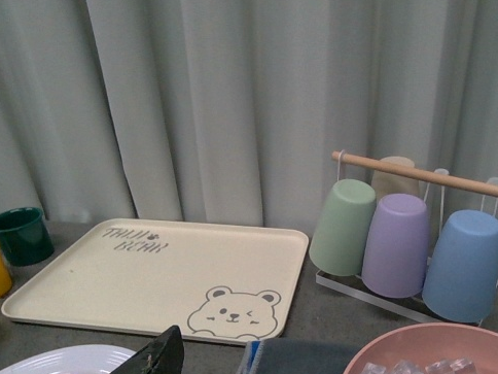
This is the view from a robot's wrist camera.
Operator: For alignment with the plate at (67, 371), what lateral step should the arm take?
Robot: left 0.264 m
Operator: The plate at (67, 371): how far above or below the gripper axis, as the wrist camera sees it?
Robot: down 0.260 m
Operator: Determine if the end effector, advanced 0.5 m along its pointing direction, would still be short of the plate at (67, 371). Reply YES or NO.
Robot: NO
